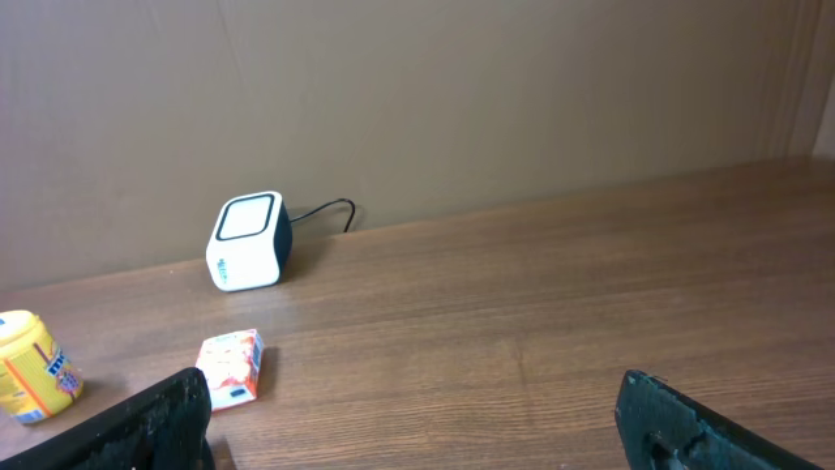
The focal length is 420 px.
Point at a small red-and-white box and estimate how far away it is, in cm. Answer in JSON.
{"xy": [230, 351], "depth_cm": 37.9}
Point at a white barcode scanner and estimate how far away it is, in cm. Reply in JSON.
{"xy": [251, 242], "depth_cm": 52.4}
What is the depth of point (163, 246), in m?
0.679
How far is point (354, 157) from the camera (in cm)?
61.0
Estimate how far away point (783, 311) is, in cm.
34.2
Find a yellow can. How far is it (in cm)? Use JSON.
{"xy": [42, 384], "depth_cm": 37.8}
